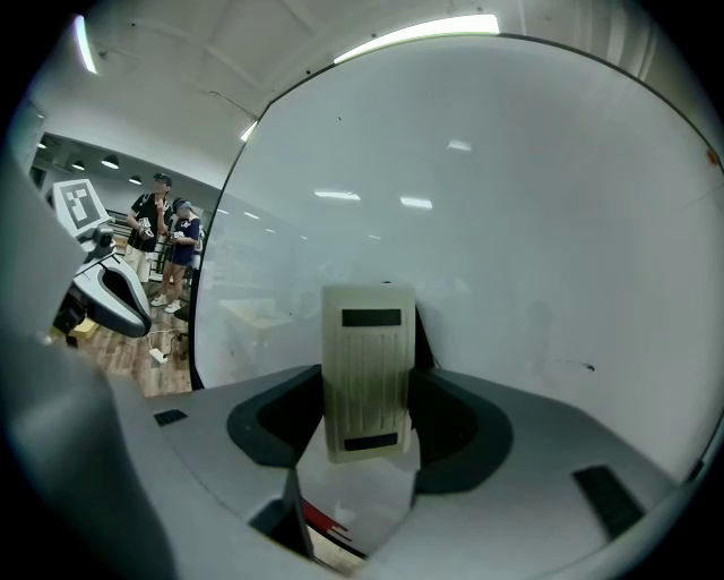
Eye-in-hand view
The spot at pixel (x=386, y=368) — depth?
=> 9.3cm
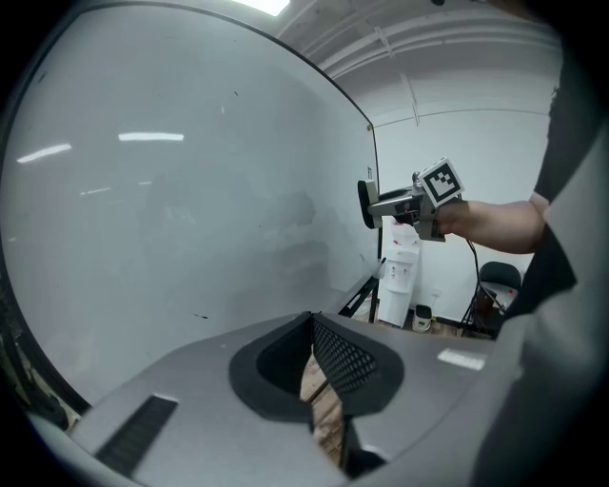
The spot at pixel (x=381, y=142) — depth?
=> 130.1cm
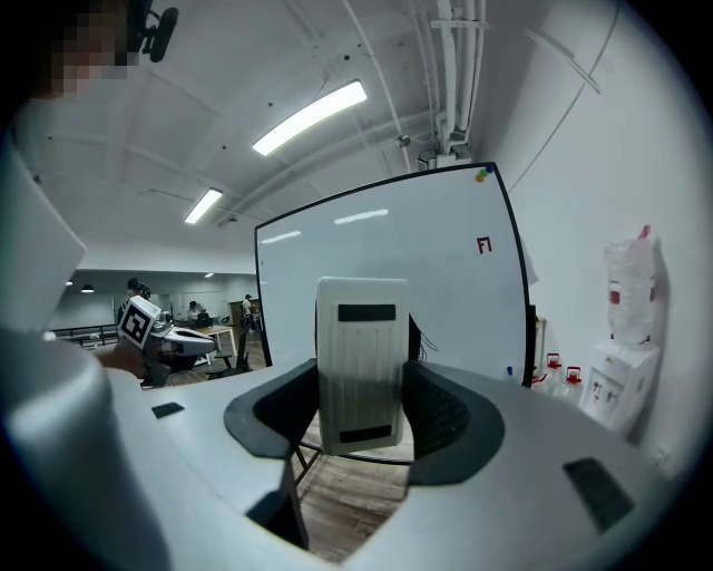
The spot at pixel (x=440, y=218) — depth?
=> 57.7cm
